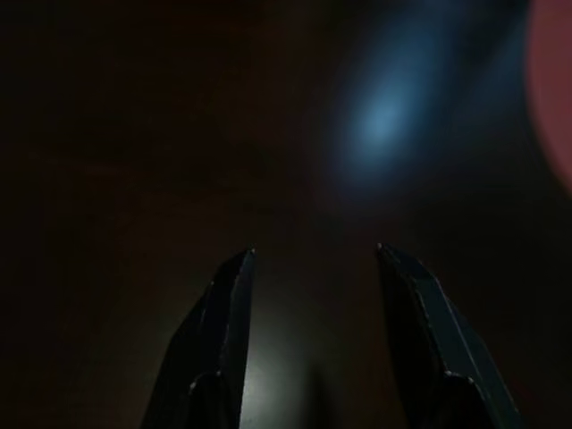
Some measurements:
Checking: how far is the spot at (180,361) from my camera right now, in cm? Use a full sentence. The estimated depth of the spot at (180,361) from the camera is 6.7 cm.
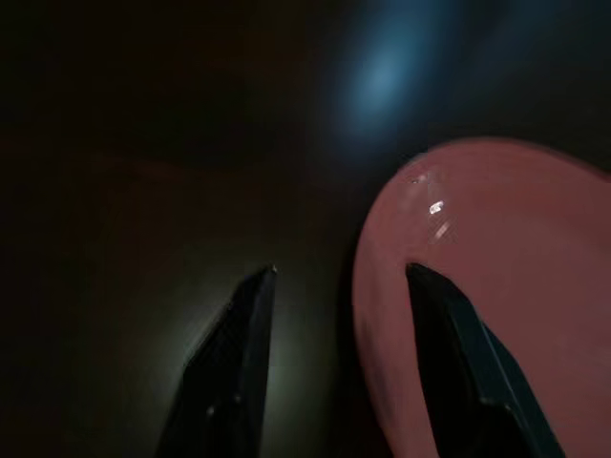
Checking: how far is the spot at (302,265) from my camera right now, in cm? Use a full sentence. The estimated depth of the spot at (302,265) from the camera is 17.1 cm.
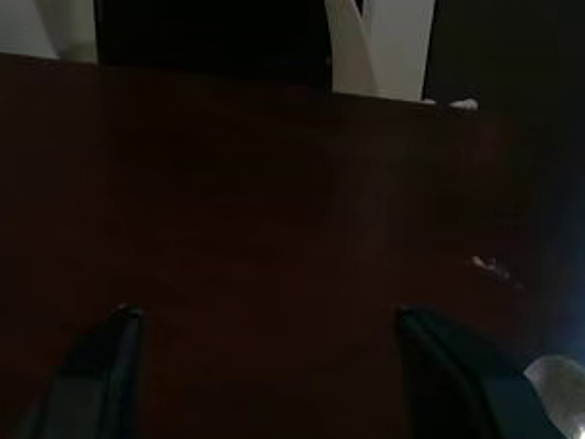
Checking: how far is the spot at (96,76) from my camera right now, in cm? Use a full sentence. The estimated depth of the spot at (96,76) from the camera is 72.4 cm.
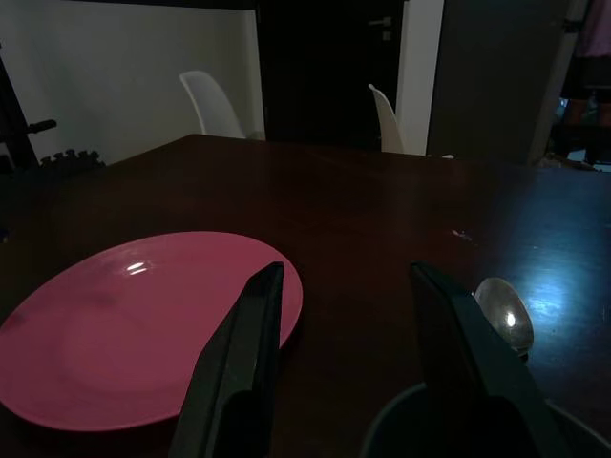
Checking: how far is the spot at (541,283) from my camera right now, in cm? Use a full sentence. The estimated depth of the spot at (541,283) from the camera is 32.9 cm.
